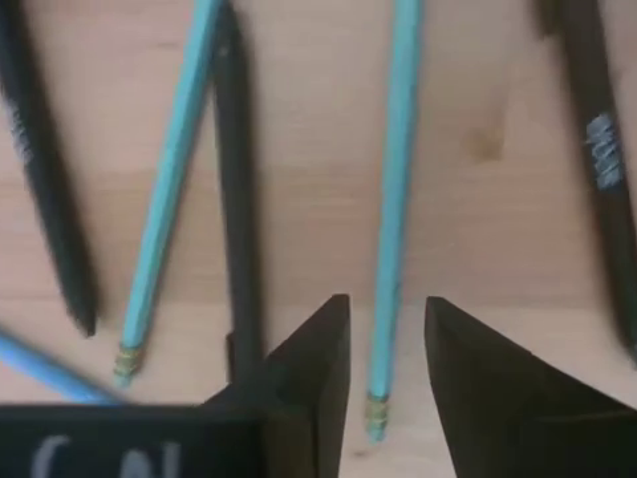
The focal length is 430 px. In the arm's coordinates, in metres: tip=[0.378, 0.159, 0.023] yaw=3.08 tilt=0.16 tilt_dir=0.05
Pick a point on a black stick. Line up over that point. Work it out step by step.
Black stick: at (572, 19)
Going straight down, the gripper lands at: (398, 262)
Error right in the image ≈ 0.040 m
Error up in the image ≈ 0.069 m
Image right, in the arm's axes = (cos(yaw), sin(yaw)) = (cos(3.08), sin(3.08)) = (-0.998, 0.062)
Image up, in the arm's axes = (-sin(yaw), cos(yaw)) = (-0.062, -0.998)
Move = error right × image right + error up × image up = 0.040 × (-0.998, 0.062) + 0.069 × (-0.062, -0.998) = (-0.044, -0.066) m
Goal = tip + move = (0.378, 0.159) + (-0.044, -0.066) = (0.334, 0.093) m
Distance to move = √((-0.044)² + (-0.066)²) = 0.079 m
Lined up to begin with (within 0.02 m)? 0.079 ≥ 0.02, so no
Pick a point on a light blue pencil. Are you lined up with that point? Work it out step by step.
Light blue pencil: at (189, 101)
Going straight down, the gripper lands at: (398, 262)
Error right in the image ≈ -0.063 m
Error up in the image ≈ 0.048 m
Image right, in the arm's axes = (cos(yaw), sin(yaw)) = (cos(3.08), sin(3.08)) = (-0.998, 0.062)
Image up, in the arm's axes = (-sin(yaw), cos(yaw)) = (-0.062, -0.998)
Move = error right × image right + error up × image up = -0.063 × (-0.998, 0.062) + 0.048 × (-0.062, -0.998) = (0.060, -0.052) m
Goal = tip + move = (0.378, 0.159) + (0.060, -0.052) = (0.438, 0.107) m
Distance to move = √(0.060² + (-0.052)²) = 0.079 m
Lined up (within 0.02 m)? 0.079 ≥ 0.02, so no
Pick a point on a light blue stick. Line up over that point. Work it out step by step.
Light blue stick: at (85, 391)
Going straight down, the gripper lands at: (398, 262)
Error right in the image ≈ -0.121 m
Error up in the image ≈ -0.063 m
Image right, in the arm's axes = (cos(yaw), sin(yaw)) = (cos(3.08), sin(3.08)) = (-0.998, 0.062)
Image up, in the arm's axes = (-sin(yaw), cos(yaw)) = (-0.062, -0.998)
Move = error right × image right + error up × image up = -0.121 × (-0.998, 0.062) + (-0.063) × (-0.062, -0.998) = (0.125, 0.055) m
Goal = tip + move = (0.378, 0.159) + (0.125, 0.055) = (0.503, 0.214) m
Distance to move = √(0.125² + 0.055²) = 0.137 m
Lined up to begin with (within 0.02 m)? 0.137 ≥ 0.02, so no
